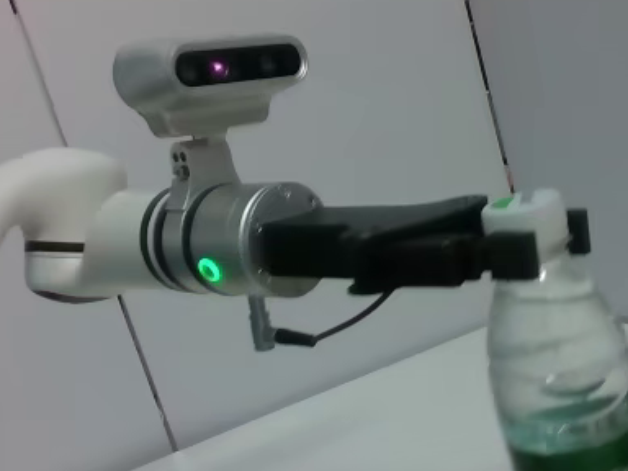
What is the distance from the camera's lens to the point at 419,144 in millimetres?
974

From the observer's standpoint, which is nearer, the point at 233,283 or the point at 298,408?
the point at 233,283

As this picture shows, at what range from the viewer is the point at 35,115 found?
858mm

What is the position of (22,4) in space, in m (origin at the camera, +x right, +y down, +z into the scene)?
(-0.236, -0.187, 0.851)

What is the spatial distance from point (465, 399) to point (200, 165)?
402 millimetres

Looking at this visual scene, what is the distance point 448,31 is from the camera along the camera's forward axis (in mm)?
979

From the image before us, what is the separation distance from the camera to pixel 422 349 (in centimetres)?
99.5

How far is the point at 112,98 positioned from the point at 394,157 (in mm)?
268

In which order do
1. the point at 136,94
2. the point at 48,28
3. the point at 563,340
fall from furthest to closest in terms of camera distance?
the point at 48,28 > the point at 136,94 > the point at 563,340

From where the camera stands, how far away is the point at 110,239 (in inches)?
21.77

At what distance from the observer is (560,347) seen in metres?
0.411

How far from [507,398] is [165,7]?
1.881 ft

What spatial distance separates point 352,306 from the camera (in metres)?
0.968

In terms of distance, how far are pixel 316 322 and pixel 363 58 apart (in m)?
0.257

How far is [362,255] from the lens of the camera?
43.3 cm

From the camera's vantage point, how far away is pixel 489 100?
0.999 metres

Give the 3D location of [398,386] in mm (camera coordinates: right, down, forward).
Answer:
(78, 141, 916)

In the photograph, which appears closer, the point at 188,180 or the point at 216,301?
the point at 188,180

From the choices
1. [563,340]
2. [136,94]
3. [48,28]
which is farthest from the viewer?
[48,28]

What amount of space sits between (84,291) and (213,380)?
14.39 inches

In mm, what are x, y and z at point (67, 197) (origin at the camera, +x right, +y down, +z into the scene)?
(-135, -21, 567)

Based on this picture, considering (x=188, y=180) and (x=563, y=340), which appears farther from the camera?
(x=188, y=180)

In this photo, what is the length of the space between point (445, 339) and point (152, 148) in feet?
1.144
